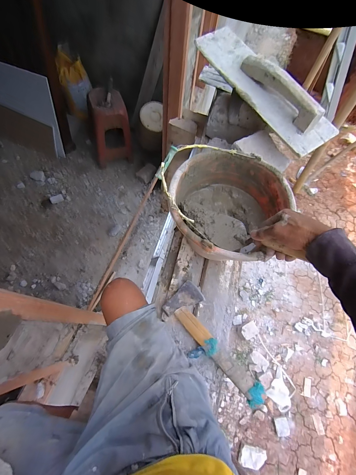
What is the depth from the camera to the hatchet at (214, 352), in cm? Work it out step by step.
Edges: (171, 297), (265, 397)
Real span across the line of sight ≈ 34.8 cm
Span in pixels = √((265 − 171)² + (397 − 297)²) = 137 px
Focal length ≈ 230 px
Distance = focal length × real span / span in pixels = 230 × 34.8 / 137 = 58.4 cm
